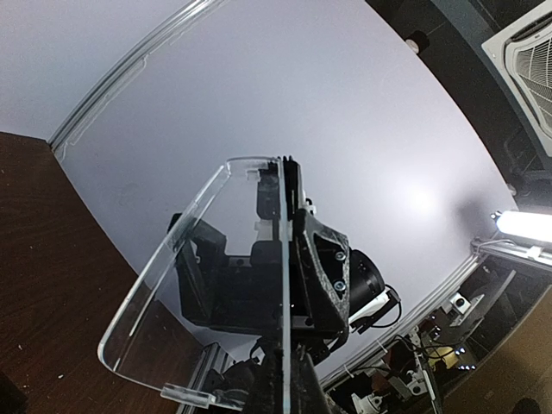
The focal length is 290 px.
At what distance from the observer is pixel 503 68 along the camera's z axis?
47.32 inches

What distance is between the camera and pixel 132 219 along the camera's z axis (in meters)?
0.681

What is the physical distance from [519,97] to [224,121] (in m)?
1.694

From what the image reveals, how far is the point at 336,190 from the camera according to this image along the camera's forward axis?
68.8cm

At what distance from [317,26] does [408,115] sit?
0.333m

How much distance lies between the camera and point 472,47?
153.5 centimetres

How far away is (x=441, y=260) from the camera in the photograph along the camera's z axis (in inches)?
27.83

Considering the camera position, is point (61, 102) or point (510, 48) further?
point (510, 48)

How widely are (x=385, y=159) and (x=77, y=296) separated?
28.73 inches

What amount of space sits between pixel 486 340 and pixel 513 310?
0.565 m

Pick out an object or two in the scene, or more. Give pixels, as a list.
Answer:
- cover (198,285)

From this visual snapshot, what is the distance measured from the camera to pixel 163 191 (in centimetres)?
67.9

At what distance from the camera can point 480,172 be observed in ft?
2.257

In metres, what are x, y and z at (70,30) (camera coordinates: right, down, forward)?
(-0.443, -0.383, 0.403)

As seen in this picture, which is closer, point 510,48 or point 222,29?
point 222,29

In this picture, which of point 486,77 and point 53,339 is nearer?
point 53,339

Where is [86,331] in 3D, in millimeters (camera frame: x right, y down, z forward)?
(-325, 191, 375)

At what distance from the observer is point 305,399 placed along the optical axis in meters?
0.063
